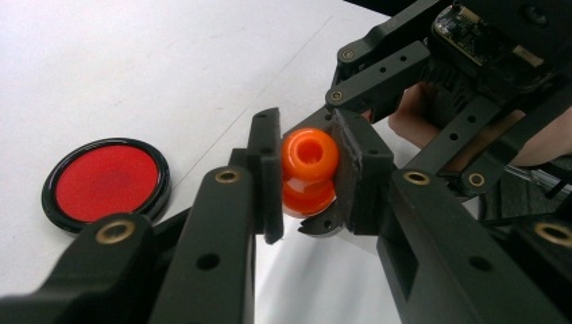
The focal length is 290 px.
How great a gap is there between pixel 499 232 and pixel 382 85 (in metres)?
0.079

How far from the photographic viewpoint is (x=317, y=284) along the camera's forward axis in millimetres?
166

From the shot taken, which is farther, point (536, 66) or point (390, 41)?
point (390, 41)

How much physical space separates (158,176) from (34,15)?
0.817 ft

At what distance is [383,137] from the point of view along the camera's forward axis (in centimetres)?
25.4

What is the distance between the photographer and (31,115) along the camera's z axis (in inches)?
8.23

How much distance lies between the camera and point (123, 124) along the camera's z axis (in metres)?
0.217

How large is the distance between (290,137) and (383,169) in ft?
0.116

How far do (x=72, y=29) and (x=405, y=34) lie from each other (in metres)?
0.308

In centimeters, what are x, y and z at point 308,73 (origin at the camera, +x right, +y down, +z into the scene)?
(2.4, -8.9, 29.6)

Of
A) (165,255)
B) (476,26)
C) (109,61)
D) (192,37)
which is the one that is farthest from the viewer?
(192,37)

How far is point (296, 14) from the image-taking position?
1.221ft

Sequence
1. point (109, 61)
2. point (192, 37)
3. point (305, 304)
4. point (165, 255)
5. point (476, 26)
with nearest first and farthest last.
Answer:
1. point (165, 255)
2. point (476, 26)
3. point (305, 304)
4. point (109, 61)
5. point (192, 37)

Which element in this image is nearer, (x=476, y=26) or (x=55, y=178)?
(x=476, y=26)

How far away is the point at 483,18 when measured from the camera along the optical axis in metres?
0.117

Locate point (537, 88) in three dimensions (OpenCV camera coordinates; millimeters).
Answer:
(94, -27, 108)

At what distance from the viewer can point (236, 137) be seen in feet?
0.745

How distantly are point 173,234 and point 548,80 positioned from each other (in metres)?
0.139

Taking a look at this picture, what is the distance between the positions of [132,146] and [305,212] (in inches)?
5.59

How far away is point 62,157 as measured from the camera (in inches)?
7.55

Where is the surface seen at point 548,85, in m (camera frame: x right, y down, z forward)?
(0.101, -0.029, 0.111)

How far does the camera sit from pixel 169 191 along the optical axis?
0.595 feet

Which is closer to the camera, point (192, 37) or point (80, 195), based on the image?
point (80, 195)
